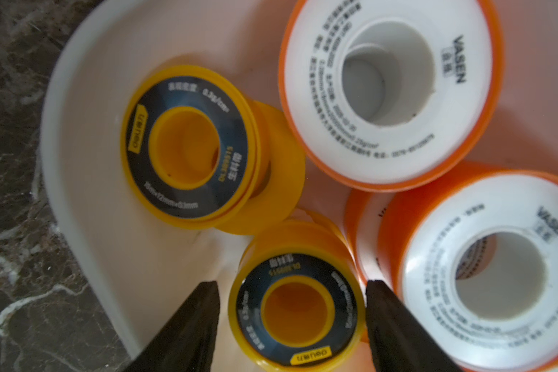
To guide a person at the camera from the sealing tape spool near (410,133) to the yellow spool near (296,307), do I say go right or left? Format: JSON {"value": "left"}
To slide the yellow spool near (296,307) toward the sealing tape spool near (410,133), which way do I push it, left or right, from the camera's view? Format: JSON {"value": "right"}
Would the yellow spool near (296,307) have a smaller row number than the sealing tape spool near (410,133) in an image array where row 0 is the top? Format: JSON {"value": "no"}
